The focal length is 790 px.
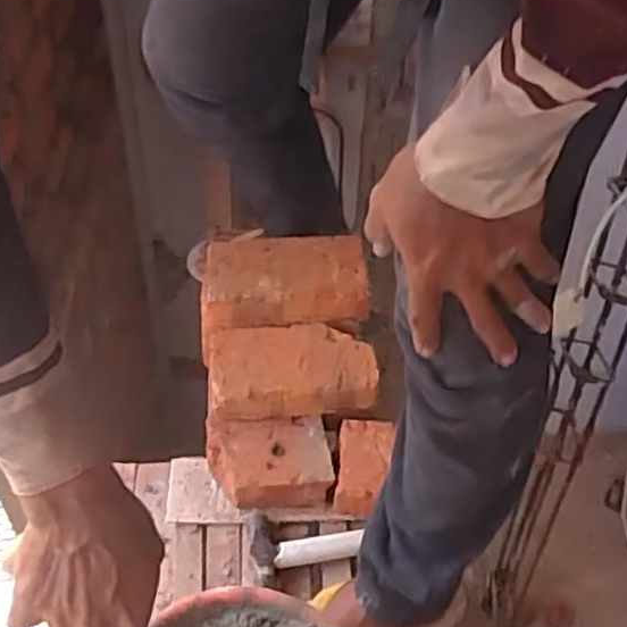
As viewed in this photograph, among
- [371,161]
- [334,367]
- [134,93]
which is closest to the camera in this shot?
[334,367]

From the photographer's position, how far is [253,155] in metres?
0.887

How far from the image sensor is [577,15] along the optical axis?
0.396m

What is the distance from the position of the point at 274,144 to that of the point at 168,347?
6.146 ft

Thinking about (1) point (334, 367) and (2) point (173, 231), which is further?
(2) point (173, 231)

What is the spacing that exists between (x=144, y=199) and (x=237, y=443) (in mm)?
1401

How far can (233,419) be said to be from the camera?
0.959m

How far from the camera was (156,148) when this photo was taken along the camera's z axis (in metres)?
2.073

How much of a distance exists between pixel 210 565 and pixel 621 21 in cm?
71.3

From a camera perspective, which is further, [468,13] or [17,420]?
[468,13]

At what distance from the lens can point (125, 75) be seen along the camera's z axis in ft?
6.131

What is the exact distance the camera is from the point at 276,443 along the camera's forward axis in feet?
3.071

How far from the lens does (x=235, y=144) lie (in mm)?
864

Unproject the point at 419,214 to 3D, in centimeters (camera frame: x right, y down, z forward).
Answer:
(6.6, -6.2, 49.9)

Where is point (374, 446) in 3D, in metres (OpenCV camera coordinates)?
(0.072, 0.159, 0.936)

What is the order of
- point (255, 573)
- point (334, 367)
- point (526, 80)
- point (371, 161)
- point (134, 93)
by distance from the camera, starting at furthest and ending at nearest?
1. point (371, 161)
2. point (134, 93)
3. point (334, 367)
4. point (255, 573)
5. point (526, 80)

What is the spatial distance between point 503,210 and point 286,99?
0.401 m

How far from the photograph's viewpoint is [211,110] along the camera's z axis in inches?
32.98

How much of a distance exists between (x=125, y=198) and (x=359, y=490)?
1.412 metres

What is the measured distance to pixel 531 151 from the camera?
472 mm

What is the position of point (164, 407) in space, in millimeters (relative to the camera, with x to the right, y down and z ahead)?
(-503, 316, 2627)

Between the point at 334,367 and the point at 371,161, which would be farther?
the point at 371,161

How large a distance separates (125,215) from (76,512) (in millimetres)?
1707
